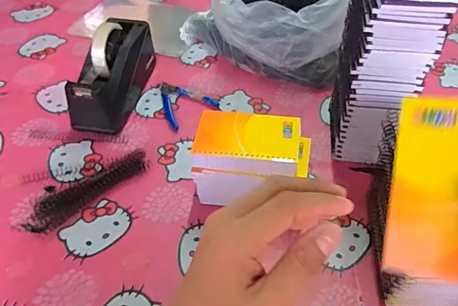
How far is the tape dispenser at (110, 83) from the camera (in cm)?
67.1
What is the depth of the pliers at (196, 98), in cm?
70.3
